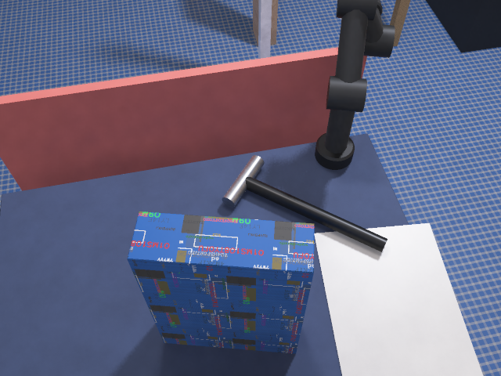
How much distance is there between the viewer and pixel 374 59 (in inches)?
98.54

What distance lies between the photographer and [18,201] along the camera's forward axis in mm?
933

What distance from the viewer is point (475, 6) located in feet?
7.694

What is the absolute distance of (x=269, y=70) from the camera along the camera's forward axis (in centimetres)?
96.3

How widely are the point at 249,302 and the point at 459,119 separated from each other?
6.391ft

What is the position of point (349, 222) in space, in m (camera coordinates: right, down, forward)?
(0.170, 0.060, 0.872)

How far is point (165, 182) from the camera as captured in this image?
956 mm

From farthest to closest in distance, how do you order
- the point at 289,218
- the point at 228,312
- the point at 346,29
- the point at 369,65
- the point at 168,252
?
the point at 369,65
the point at 289,218
the point at 346,29
the point at 228,312
the point at 168,252

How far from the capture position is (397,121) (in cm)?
226.9

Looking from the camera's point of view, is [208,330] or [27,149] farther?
[27,149]

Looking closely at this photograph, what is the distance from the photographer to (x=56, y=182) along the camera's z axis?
3.597 feet

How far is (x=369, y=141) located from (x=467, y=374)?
45.9 cm

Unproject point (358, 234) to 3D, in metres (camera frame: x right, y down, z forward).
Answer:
(0.183, 0.079, 0.860)

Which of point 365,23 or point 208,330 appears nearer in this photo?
point 208,330

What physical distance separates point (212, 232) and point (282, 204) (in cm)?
35.1

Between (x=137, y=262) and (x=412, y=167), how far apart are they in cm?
176.4

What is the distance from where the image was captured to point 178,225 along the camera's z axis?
57.5 centimetres
